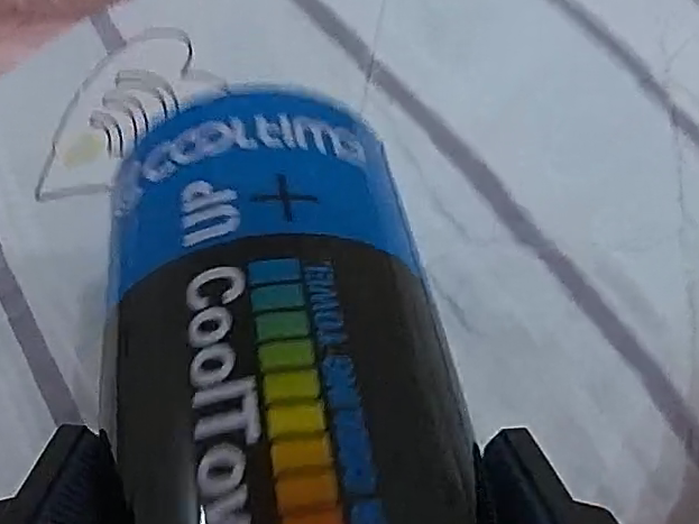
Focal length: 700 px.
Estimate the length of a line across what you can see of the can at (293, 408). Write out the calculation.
True span: about 5.6 cm
Edges: (106, 424), (459, 394)
Span in the image = sqrt((459 - 106)^2 + (424 - 394)^2) = 354 px
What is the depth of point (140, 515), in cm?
9.2
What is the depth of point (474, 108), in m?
0.195
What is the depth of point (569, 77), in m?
0.196
